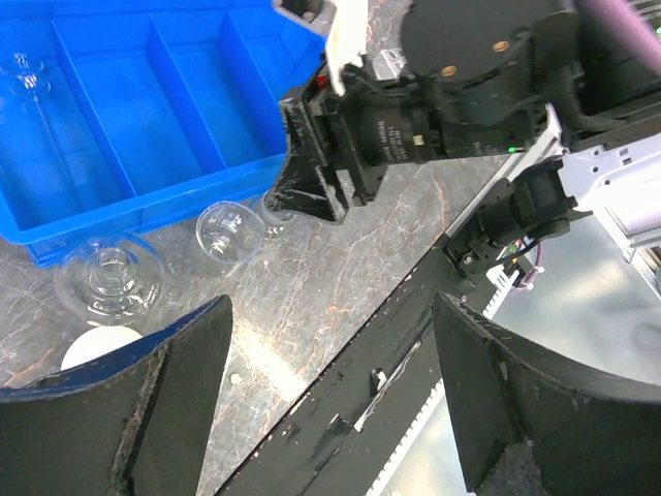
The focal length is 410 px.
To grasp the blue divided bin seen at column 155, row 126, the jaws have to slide left.
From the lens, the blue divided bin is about forty-one centimetres away.
